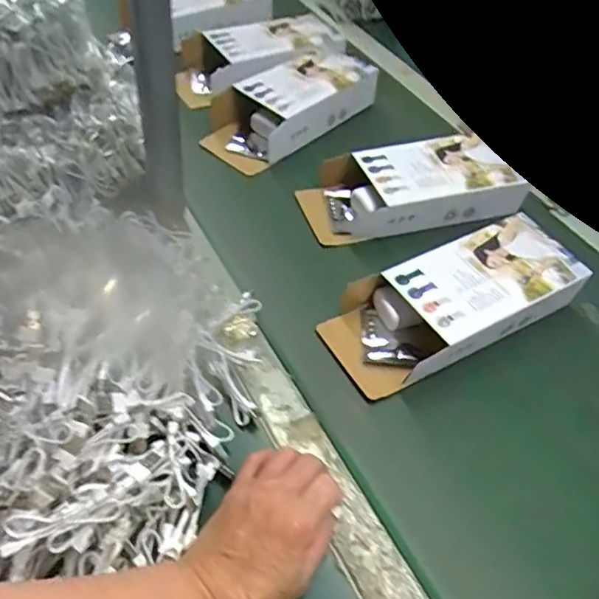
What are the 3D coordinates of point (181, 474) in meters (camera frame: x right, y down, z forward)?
(-0.084, 0.124, 0.388)

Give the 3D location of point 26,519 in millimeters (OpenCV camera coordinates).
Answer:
(-159, 128, 320)

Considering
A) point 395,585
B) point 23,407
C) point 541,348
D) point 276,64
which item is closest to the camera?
point 23,407

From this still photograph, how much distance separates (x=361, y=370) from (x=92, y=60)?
409mm

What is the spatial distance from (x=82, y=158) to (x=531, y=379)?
0.48 meters

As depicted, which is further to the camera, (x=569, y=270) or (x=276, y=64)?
(x=276, y=64)

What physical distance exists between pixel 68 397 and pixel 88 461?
4.4 cm

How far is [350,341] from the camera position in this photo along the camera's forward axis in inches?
20.24

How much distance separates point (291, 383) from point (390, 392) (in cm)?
8.7

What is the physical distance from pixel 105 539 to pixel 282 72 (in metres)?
0.59

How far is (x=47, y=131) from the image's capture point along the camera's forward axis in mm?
537

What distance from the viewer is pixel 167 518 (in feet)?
1.25

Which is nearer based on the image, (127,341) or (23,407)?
(23,407)

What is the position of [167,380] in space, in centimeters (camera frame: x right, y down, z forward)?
(-10.1, 6.2, 42.2)

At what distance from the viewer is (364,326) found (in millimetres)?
529

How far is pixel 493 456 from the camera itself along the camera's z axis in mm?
467

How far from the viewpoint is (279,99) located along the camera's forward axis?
683mm

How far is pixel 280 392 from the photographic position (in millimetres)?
474

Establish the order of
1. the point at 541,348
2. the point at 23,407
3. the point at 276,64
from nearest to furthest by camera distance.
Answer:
the point at 23,407 < the point at 541,348 < the point at 276,64

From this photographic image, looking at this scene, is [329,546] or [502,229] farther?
[502,229]

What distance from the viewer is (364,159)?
0.61 metres

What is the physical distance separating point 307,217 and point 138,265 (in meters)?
0.23

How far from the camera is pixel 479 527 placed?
0.44m
